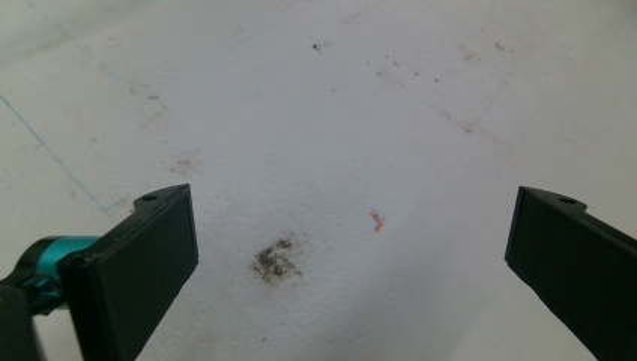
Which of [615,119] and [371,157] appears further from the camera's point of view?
[615,119]

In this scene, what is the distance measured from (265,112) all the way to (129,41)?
0.371ft

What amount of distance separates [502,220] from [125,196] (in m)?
0.20

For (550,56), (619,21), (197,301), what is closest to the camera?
(197,301)

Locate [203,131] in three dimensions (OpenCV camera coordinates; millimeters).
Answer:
(-67, -29, 190)

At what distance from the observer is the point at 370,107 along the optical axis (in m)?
0.21

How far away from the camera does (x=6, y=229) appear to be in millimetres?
151

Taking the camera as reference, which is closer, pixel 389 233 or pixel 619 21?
pixel 389 233

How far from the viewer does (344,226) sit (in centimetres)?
16.8

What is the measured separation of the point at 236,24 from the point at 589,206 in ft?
0.86

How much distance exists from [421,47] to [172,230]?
0.769 feet

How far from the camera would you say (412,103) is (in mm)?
218

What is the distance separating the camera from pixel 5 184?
0.532 ft

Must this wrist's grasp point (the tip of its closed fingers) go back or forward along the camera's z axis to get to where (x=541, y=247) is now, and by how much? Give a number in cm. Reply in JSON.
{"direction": "back", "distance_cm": 3.2}

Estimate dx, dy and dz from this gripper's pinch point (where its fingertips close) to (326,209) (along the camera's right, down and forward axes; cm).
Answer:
(-0.5, 0.8, 5.8)

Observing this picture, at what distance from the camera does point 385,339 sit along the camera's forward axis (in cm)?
14.2

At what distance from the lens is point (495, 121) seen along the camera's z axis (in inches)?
8.54

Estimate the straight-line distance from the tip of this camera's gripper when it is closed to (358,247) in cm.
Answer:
5.6

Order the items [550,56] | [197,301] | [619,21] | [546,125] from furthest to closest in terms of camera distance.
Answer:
1. [619,21]
2. [550,56]
3. [546,125]
4. [197,301]

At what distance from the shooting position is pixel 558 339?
0.489 feet

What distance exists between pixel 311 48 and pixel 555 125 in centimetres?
17.7

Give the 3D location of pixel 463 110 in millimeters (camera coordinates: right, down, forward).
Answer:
(97, -47, 219)

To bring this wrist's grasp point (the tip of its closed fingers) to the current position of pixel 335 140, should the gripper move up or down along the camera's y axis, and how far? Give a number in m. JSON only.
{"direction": "up", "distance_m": 0.031}

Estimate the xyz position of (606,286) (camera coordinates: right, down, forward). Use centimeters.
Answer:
(5.8, 2.1, 6.5)

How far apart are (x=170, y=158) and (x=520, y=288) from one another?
19.3 cm

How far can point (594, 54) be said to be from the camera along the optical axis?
0.872 feet

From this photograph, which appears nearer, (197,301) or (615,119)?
(197,301)
